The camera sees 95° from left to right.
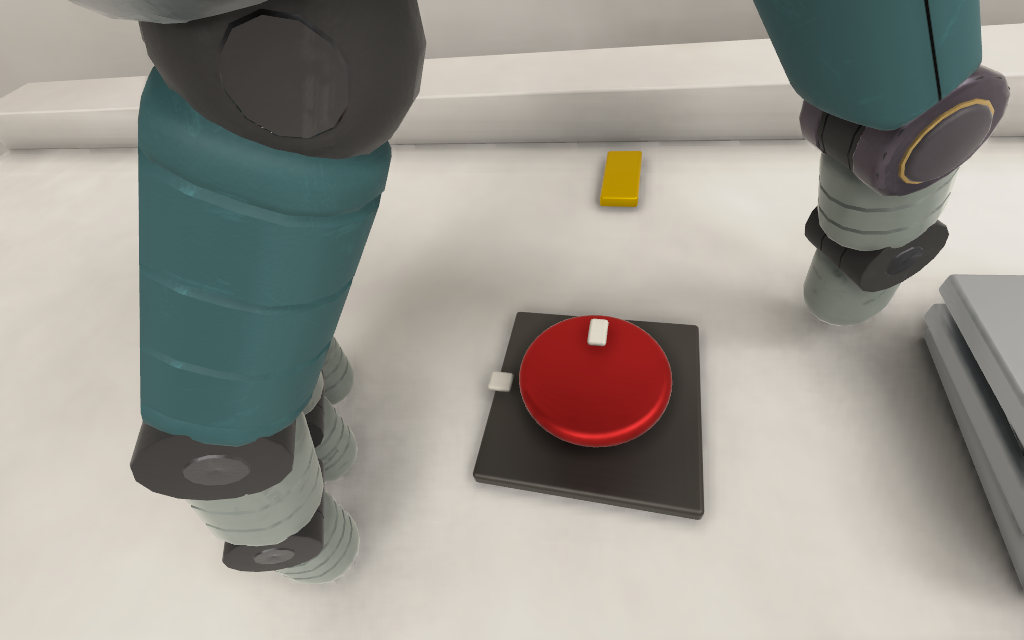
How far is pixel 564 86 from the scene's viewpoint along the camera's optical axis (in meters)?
0.34

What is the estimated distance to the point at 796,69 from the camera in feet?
0.38

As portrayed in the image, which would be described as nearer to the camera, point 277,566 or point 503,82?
point 277,566

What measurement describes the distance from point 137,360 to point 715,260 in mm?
338

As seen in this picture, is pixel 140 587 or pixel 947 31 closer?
pixel 947 31

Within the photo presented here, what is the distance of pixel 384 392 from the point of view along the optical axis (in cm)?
23.8

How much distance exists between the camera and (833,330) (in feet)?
0.74

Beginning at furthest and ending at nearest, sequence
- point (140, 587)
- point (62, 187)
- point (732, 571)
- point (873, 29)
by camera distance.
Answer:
point (62, 187) → point (140, 587) → point (732, 571) → point (873, 29)

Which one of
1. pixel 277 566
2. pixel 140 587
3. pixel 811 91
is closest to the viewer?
pixel 811 91

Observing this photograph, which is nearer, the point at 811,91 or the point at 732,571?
the point at 811,91

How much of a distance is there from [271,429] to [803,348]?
0.22m

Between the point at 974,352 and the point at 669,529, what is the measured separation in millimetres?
129

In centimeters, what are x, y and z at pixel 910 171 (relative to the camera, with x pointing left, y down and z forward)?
(-10.8, -4.0, 12.8)

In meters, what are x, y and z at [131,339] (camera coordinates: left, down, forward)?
(0.233, 0.012, 0.289)

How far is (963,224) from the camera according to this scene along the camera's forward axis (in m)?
0.26

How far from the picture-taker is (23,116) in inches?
18.32

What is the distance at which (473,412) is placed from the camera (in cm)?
22.3

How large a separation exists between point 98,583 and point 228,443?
0.18 meters

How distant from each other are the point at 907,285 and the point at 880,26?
188 millimetres

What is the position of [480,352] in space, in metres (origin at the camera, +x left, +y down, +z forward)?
(0.016, 0.017, 0.246)

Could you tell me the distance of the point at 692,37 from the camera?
41.2cm

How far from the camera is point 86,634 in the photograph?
184mm

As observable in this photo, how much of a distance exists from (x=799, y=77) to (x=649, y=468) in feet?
0.46
